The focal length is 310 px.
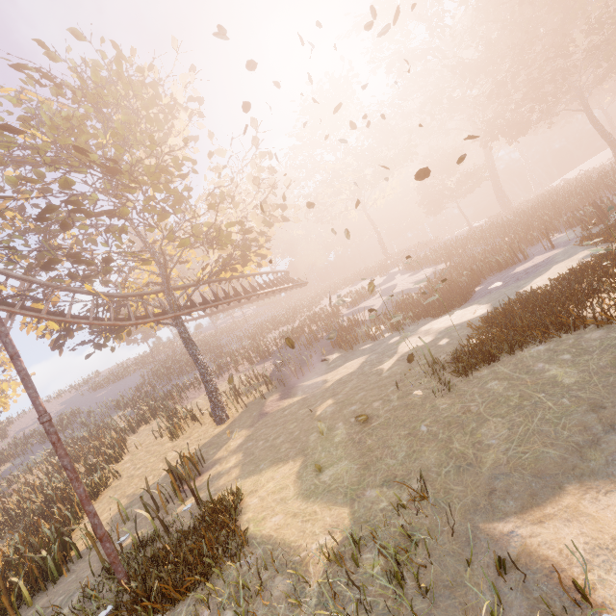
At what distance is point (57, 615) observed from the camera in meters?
6.61

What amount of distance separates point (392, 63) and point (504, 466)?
1764 inches

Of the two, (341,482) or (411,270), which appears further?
(411,270)

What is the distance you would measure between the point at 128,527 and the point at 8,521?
12.2m

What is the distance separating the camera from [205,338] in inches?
2181

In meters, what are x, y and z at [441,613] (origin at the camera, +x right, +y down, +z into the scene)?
(1.40, 3.22, 3.24)

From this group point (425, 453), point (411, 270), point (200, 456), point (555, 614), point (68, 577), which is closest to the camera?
point (555, 614)

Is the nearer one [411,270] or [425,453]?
[425,453]

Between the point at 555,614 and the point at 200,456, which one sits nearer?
the point at 555,614

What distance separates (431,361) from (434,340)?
2.44 meters

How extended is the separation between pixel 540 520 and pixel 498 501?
0.53 meters

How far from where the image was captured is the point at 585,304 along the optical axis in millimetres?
6957

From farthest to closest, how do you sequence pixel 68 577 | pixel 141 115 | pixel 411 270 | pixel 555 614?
pixel 411 270 → pixel 141 115 → pixel 68 577 → pixel 555 614

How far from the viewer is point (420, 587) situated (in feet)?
11.6

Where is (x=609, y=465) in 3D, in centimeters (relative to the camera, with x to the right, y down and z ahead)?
(361, 188, 369)

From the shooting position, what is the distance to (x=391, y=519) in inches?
182

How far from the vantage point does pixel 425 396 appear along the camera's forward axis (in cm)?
748

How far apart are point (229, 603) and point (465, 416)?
4.92m

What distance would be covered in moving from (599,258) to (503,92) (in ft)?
114

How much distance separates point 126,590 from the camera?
552 centimetres

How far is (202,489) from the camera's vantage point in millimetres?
9781

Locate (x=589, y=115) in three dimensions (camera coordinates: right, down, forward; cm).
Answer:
(2971, -2026, 3250)

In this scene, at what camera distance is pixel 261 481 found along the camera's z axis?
782 cm
